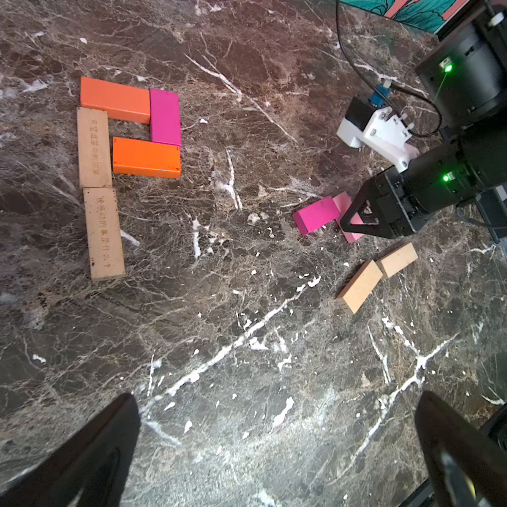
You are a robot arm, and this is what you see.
sideways and vertical correction to aim the gripper at the tan bricks at (93,146)? Use a full sentence.
The in-plane displacement between the gripper axis and the tan bricks at (93,146) amounts to 16.3 cm left and 4.7 cm up.
How far forward is the tan bricks at (93,146), measured from the fingertips along where the gripper points? Use a full sentence.
Depth-wise, along the approach, the tan bricks at (93,146) lies in front of the fingers by 20.5 cm.
